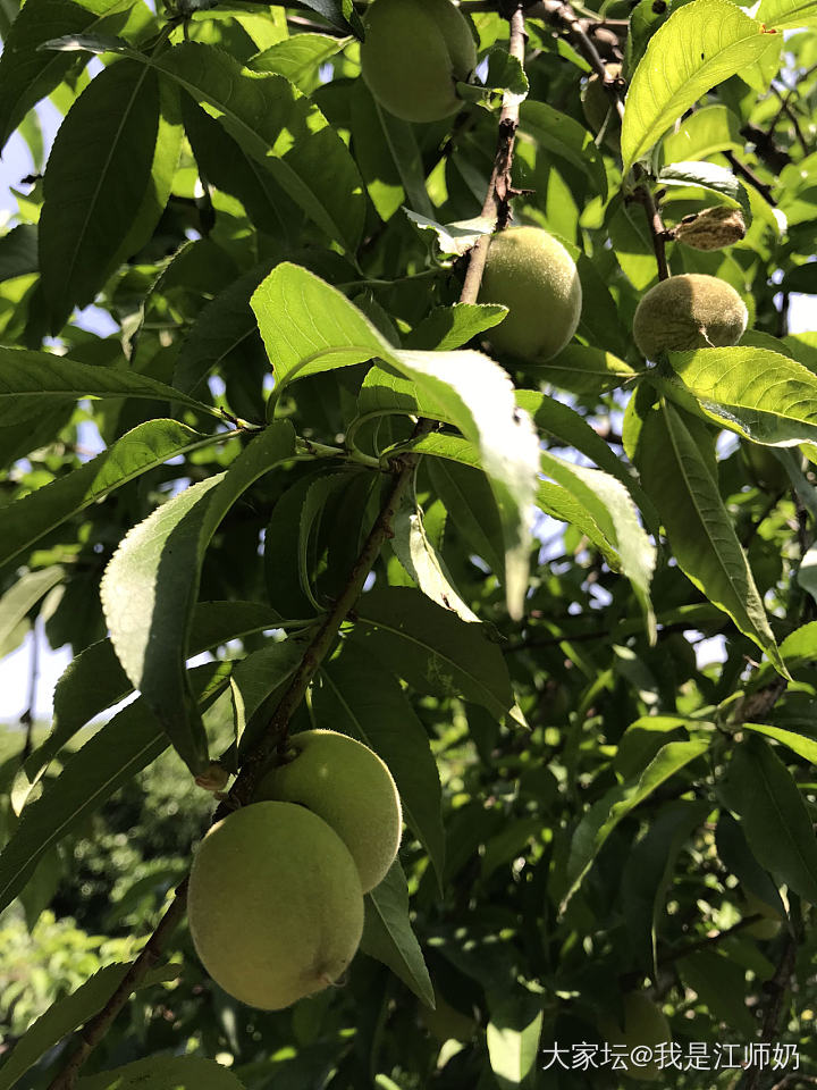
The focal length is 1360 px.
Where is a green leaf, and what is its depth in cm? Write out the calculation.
Location: (429, 371)
Edges: (269, 276), (535, 491)
Span in the image = √((535 − 269)² + (491 − 276)²) = 342 px
True span ≈ 8.0 cm
Depth = focal length × true span / span in the image = 1360 × 8.0 / 342 = 31.8 cm
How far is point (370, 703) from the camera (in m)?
0.46
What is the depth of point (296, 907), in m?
0.34
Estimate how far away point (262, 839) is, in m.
0.35
